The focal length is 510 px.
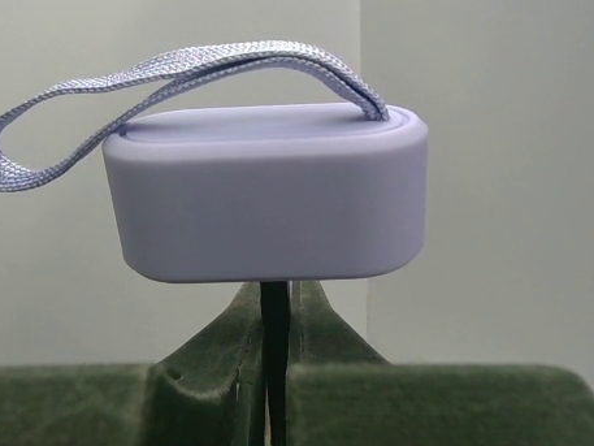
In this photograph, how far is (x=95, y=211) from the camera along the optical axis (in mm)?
686

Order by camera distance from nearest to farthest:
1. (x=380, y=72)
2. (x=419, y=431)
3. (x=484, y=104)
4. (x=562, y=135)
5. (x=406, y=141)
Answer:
(x=419, y=431) → (x=406, y=141) → (x=562, y=135) → (x=484, y=104) → (x=380, y=72)

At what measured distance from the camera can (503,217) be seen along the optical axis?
65.4cm

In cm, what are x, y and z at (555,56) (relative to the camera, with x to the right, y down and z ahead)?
(28.5, -18.3, 54.7)

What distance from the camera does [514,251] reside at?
0.65 metres

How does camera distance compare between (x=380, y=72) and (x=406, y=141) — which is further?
(x=380, y=72)

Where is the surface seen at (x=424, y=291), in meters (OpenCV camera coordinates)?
(0.205, 0.110, 0.820)

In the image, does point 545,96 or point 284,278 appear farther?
point 545,96

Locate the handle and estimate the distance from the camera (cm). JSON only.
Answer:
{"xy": [196, 61], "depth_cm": 8.7}

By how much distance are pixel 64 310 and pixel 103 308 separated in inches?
1.98

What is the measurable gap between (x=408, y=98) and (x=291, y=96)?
0.18 metres

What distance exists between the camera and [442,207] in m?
0.75

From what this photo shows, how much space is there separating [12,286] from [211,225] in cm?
67.8

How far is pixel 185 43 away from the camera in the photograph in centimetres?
68.6

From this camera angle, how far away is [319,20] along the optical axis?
771 mm

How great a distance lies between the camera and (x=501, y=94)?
0.62 m

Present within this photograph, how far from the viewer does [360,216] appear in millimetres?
84
